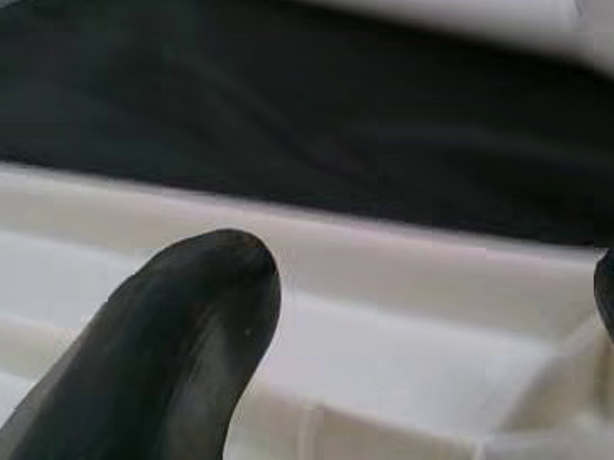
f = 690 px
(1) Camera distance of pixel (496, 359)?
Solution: 6.2 in
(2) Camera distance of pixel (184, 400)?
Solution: 2.7 in
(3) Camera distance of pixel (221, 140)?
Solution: 11.1 in
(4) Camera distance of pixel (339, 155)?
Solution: 10.0 in
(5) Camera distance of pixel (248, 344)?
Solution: 3.6 in
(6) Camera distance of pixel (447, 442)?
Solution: 5.5 in
